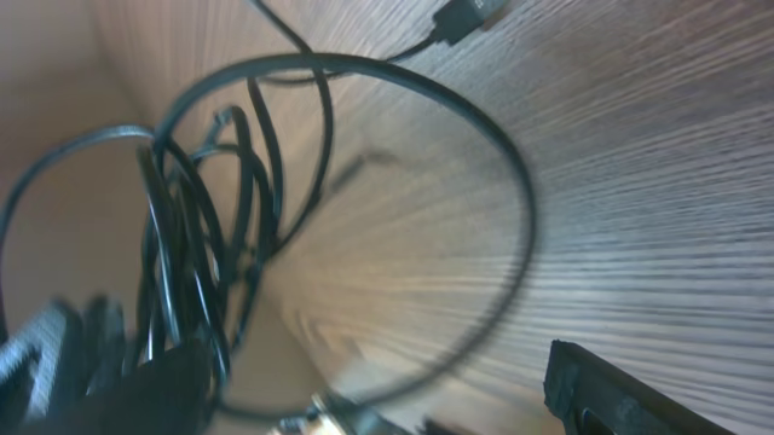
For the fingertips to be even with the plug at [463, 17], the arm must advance 11.3 centimeters.
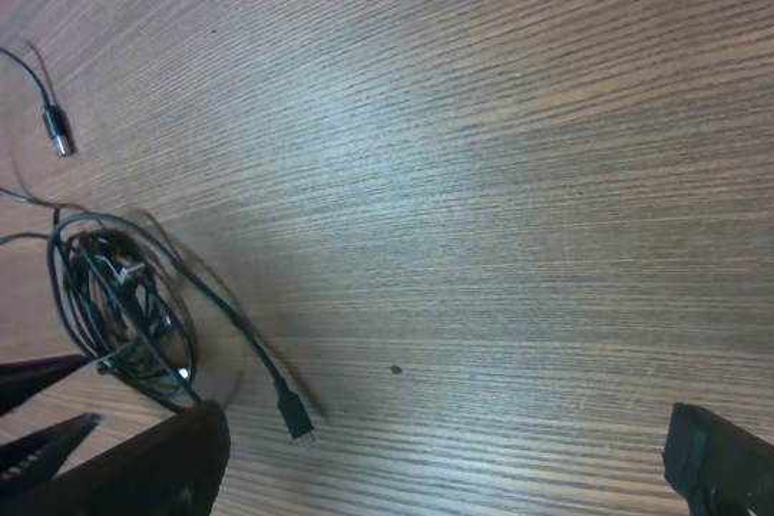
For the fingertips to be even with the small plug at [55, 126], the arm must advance 24.8 centimeters.
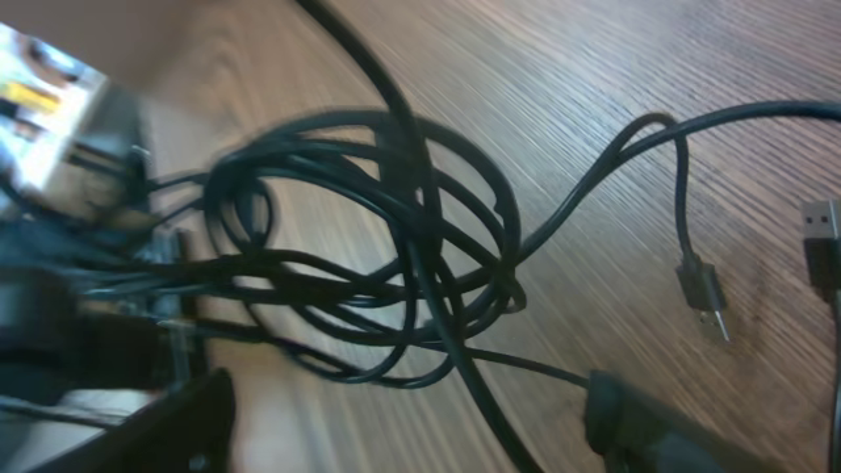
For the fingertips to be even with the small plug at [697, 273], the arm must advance 7.8 centimeters.
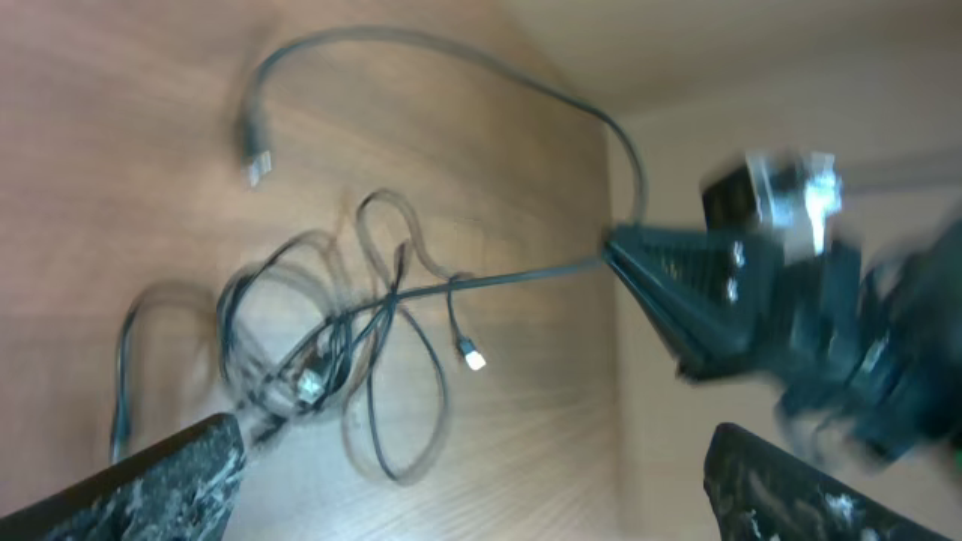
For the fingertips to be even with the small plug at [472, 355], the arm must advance 32.3 centimeters.
